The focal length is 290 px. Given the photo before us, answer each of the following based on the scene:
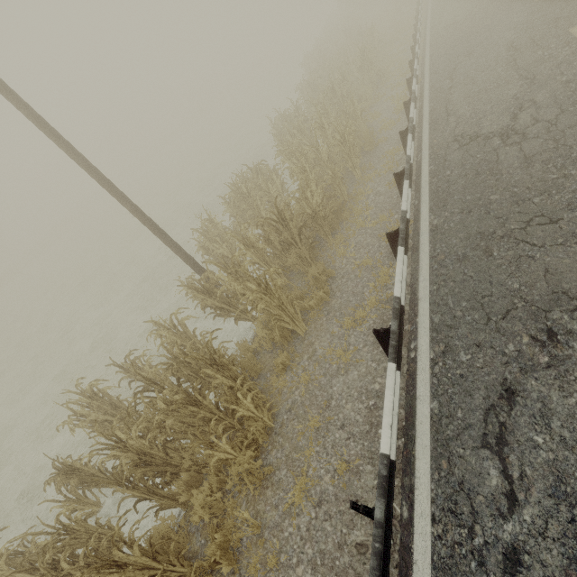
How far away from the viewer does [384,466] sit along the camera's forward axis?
2.81m

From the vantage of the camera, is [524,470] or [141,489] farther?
[141,489]

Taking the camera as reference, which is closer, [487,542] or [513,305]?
[487,542]

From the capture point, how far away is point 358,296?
5801 mm

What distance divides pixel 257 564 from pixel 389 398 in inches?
111

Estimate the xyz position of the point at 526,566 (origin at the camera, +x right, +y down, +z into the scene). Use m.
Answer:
(2.05, 2.39, 2.48)

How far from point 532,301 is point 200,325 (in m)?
7.90

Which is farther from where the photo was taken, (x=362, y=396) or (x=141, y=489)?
(x=141, y=489)

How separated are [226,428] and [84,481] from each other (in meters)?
3.92

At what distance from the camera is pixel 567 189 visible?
461 centimetres

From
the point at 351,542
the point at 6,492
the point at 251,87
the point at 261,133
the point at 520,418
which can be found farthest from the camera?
the point at 251,87

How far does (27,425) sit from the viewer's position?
1090 centimetres

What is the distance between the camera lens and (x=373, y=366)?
4.64 meters

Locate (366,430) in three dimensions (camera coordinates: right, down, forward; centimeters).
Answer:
(110, 200, 407)

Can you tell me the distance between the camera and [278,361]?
541cm

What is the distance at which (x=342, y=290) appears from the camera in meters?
6.14

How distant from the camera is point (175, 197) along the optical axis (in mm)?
24109

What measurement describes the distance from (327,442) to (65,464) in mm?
4958

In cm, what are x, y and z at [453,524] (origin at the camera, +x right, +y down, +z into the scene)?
(165, 237, 290)

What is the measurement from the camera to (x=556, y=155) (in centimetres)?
518

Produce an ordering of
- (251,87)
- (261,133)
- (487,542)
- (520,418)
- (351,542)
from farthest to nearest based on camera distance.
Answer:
(251,87), (261,133), (351,542), (520,418), (487,542)

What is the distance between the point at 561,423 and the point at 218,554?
430 centimetres

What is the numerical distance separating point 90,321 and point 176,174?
2356 centimetres
